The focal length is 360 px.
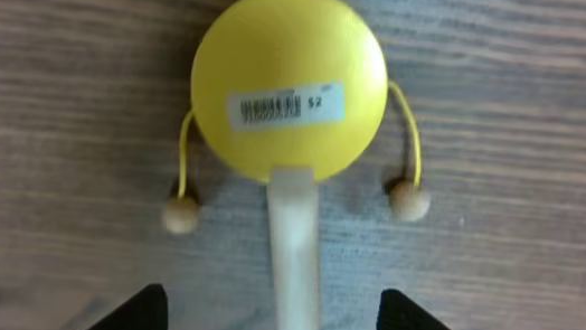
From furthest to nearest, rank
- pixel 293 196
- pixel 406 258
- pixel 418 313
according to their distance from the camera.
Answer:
1. pixel 406 258
2. pixel 293 196
3. pixel 418 313

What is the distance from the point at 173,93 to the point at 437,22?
7.3 centimetres

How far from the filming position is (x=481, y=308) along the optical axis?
0.426ft

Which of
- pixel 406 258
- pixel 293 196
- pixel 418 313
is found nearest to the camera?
pixel 418 313

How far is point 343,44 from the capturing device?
3.43 inches

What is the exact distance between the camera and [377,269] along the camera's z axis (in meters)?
0.12

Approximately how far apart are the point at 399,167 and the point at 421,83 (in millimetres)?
25

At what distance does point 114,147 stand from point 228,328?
0.260 feet

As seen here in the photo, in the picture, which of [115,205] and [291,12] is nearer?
[291,12]

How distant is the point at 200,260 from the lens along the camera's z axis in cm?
12.4

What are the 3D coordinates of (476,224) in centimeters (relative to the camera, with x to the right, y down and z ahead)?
(5.8, 1.9, 11.7)

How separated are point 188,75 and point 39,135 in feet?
0.17

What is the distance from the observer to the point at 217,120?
9.5 cm

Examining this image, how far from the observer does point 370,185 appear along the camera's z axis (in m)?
0.11

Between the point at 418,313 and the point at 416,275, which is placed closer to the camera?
the point at 418,313

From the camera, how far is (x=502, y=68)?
99mm

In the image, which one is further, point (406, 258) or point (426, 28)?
point (406, 258)

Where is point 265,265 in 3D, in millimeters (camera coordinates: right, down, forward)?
(-10, 35, 125)

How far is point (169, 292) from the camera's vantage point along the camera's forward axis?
130mm

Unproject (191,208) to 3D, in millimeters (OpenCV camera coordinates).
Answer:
(-31, 13, 110)

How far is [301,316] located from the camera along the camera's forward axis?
115 mm

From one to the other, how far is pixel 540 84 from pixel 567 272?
6.7 cm

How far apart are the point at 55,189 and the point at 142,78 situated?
0.164 ft
